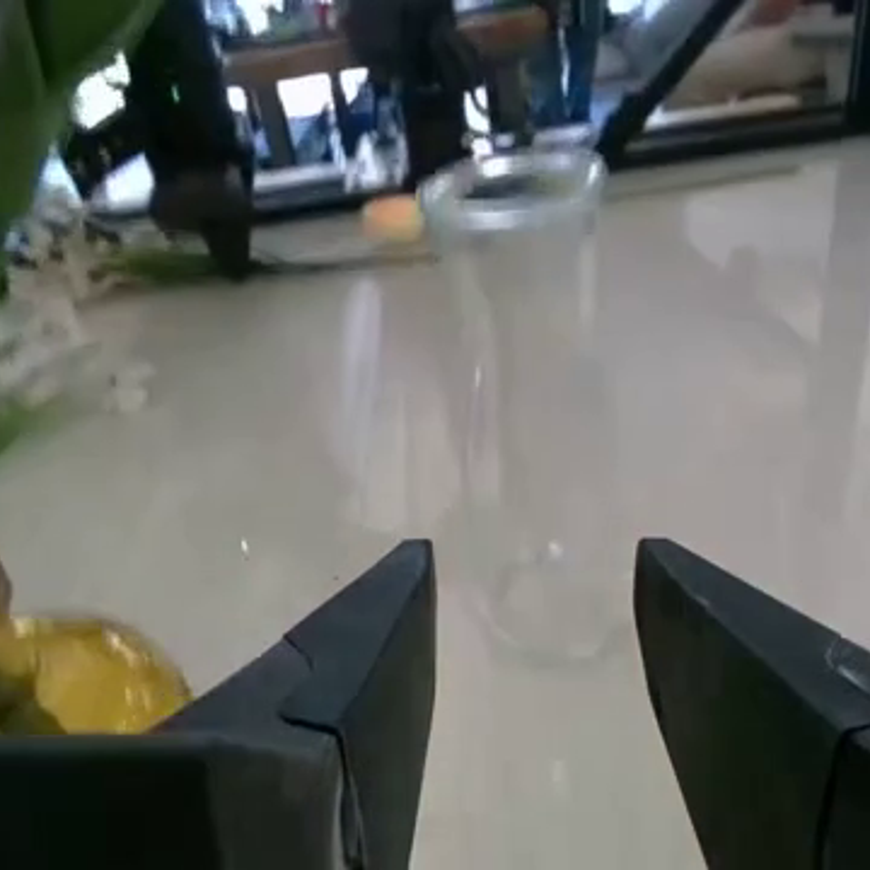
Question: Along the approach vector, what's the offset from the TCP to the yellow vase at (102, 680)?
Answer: 15 millimetres.

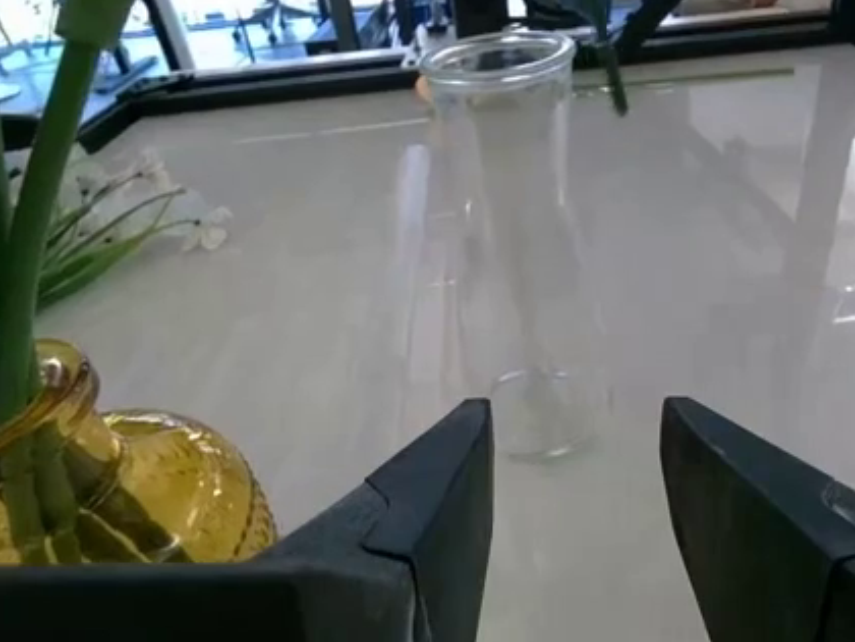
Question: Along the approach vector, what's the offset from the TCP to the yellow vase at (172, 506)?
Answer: 8 millimetres.

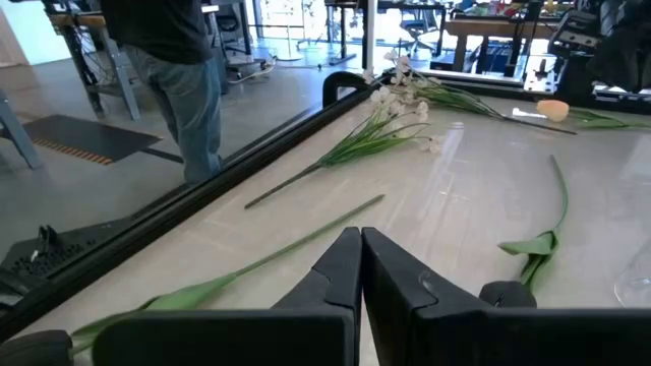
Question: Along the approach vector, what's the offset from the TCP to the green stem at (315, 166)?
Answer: 314 millimetres.

